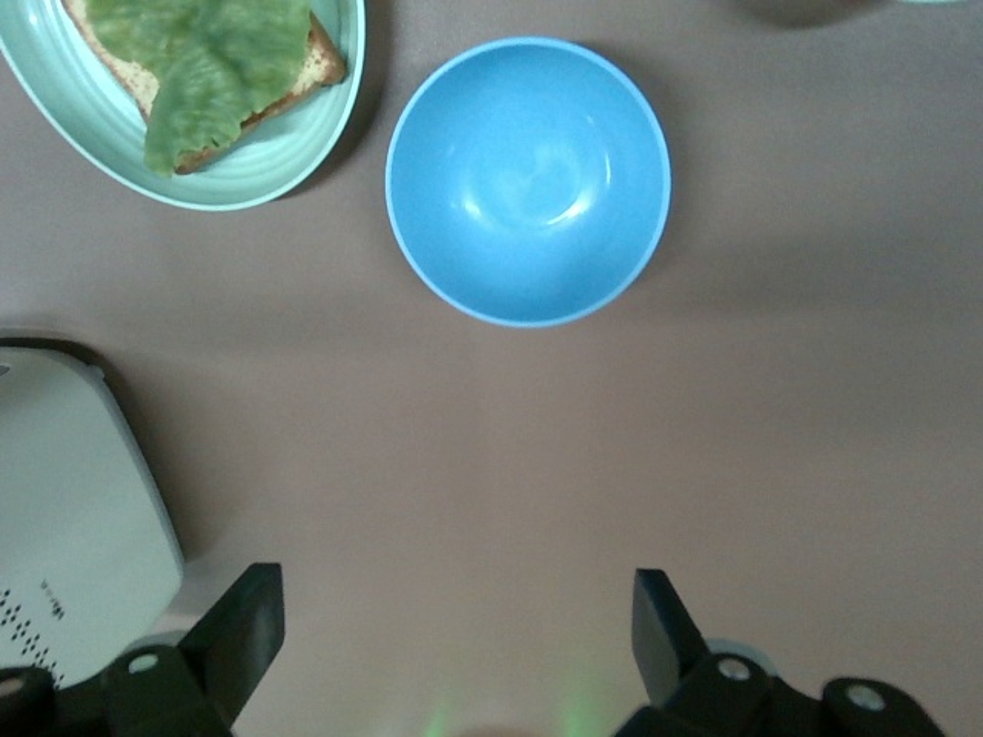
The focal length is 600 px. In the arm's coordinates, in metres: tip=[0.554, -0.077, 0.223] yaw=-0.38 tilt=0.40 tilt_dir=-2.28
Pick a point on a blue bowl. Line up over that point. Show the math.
Blue bowl: at (527, 168)
Going straight down, the gripper lands at: (527, 307)
Offset right in the image ≈ 0.002 m
Offset up in the image ≈ 0.085 m
Image right, in the arm's axes = (cos(yaw), sin(yaw)) = (cos(-0.38), sin(-0.38)) = (0.929, -0.371)
Image up, in the arm's axes = (-sin(yaw), cos(yaw)) = (0.371, 0.929)
Move = offset right × image right + offset up × image up = 0.002 × (0.929, -0.371) + 0.085 × (0.371, 0.929) = (0.033, 0.078) m
New position = tip + move = (0.554, -0.077) + (0.033, 0.078) = (0.587, 0.001) m
Length of the move = √(0.033² + 0.078²) = 0.085 m
Already lined up (within 0.02 m)? 0.085 ≥ 0.02, so no
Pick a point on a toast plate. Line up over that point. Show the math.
Toast plate: at (69, 85)
Going straight down, the gripper lands at: (527, 307)
Offset right in the image ≈ -0.250 m
Offset up in the image ≈ 0.130 m
Image right, in the arm's axes = (cos(yaw), sin(yaw)) = (cos(-0.38), sin(-0.38)) = (0.929, -0.371)
Image up, in the arm's axes = (-sin(yaw), cos(yaw)) = (0.371, 0.929)
Move = offset right × image right + offset up × image up = -0.250 × (0.929, -0.371) + 0.130 × (0.371, 0.929) = (-0.184, 0.214) m
New position = tip + move = (0.554, -0.077) + (-0.184, 0.214) = (0.370, 0.137) m
Length of the move = √((-0.184)² + 0.214²) = 0.282 m
Already lined up (within 0.02 m)? 0.282 ≥ 0.02, so no
